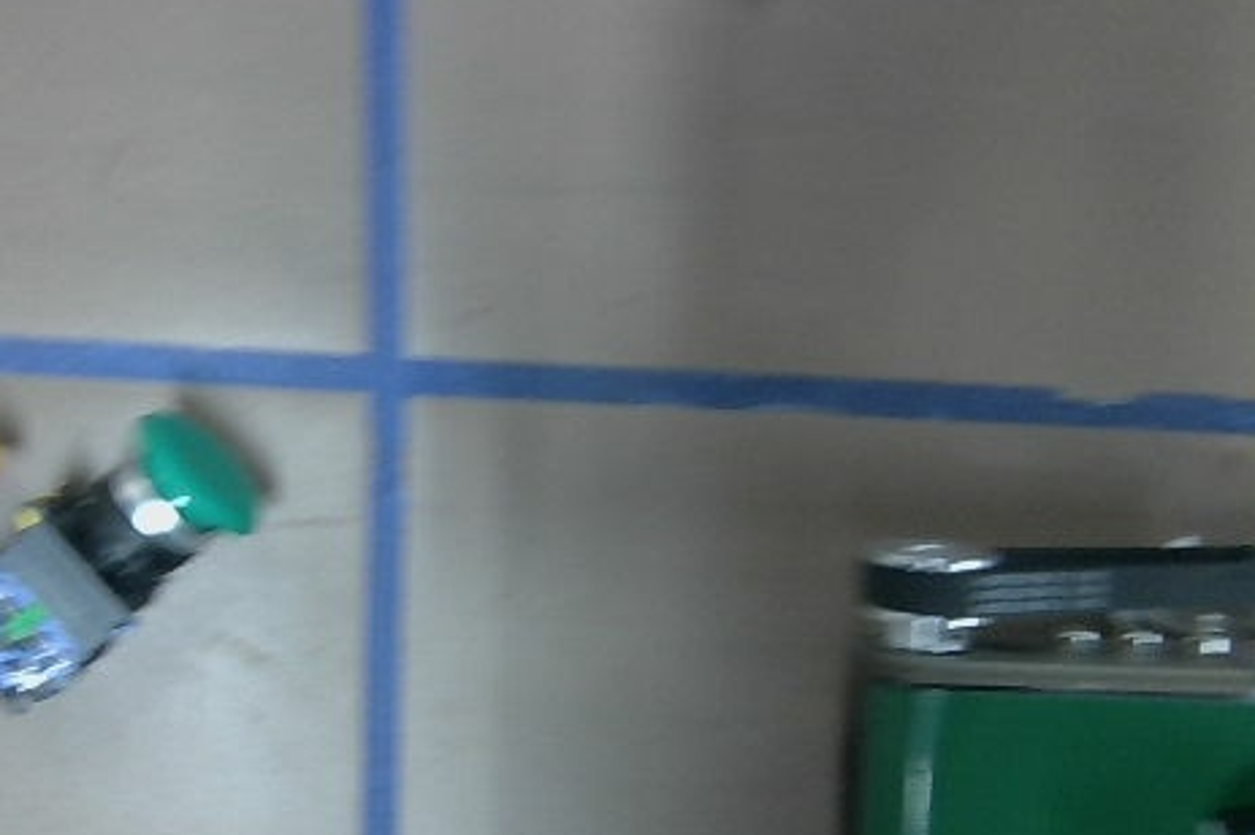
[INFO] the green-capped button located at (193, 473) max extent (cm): 4.0
